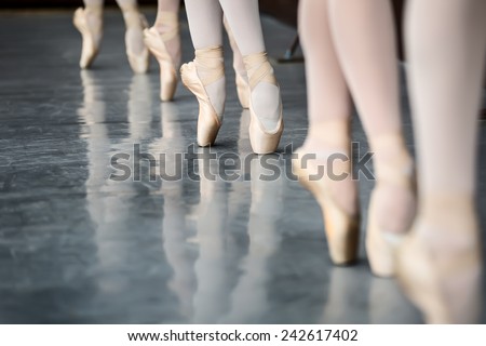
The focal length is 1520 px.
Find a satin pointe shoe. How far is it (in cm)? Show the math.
Position in the image: (375, 222)
Edge pixels: (379, 276), (400, 135)
Apparent size = sqrt((400 - 379)^2 + (276 - 135)^2) = 143 px
Real size: about 21.0 cm
Distance from the camera = focal length * real size / apparent size = 1520 * 21.0 / 143 = 223.2 cm
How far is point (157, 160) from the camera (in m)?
3.204
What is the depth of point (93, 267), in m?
2.419
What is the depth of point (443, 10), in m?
1.973
